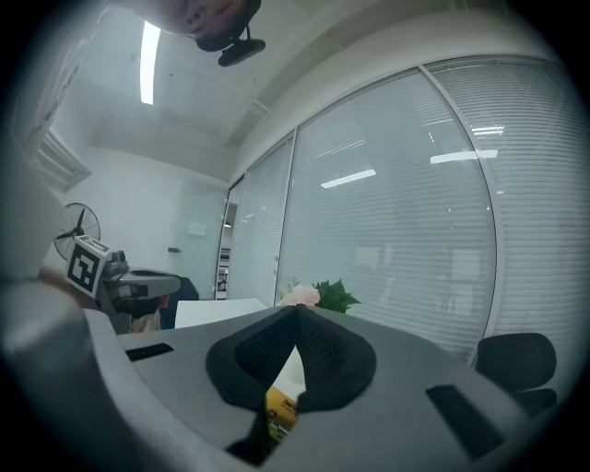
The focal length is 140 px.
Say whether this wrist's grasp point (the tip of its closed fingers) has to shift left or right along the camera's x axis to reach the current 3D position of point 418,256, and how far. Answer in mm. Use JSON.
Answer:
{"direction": "right", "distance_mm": 444}

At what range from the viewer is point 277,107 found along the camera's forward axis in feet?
5.325

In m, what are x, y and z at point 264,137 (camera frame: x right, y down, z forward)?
(-0.434, -1.337, 1.661)

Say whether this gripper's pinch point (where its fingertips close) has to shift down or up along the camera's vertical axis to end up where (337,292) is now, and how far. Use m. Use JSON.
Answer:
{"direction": "down", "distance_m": 0.103}

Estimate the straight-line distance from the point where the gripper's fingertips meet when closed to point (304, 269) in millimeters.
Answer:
692

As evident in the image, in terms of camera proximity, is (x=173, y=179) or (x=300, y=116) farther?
(x=173, y=179)

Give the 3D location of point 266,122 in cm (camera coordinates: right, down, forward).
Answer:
(-44.2, -172.9, 176.5)

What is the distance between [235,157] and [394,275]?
327.0 centimetres

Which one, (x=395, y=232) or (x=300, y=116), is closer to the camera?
(x=395, y=232)

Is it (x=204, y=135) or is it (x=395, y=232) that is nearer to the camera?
(x=395, y=232)

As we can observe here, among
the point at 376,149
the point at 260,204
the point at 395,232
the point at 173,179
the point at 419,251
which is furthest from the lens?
the point at 173,179

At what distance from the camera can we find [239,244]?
1.554 meters

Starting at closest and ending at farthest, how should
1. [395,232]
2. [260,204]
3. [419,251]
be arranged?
1. [419,251]
2. [395,232]
3. [260,204]

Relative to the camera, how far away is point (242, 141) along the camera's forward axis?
8.332ft

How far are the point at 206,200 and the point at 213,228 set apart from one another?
520 millimetres

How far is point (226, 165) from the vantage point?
8.207ft

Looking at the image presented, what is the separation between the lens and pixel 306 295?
1.068 ft

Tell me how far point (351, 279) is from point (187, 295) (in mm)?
1465

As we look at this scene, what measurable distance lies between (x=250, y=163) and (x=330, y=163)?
1448mm

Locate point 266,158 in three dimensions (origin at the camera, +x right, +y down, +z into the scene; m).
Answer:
(-0.340, -0.907, 1.498)

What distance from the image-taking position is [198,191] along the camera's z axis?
84.48 inches

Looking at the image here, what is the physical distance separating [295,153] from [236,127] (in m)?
1.959

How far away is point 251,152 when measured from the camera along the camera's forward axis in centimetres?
189.6

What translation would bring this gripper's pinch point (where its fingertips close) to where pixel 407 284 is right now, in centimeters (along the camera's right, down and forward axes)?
(41.0, 12.4, 30.1)

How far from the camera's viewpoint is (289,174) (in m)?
1.051

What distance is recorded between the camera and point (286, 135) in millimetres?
1224

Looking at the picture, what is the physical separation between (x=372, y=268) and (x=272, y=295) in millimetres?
704
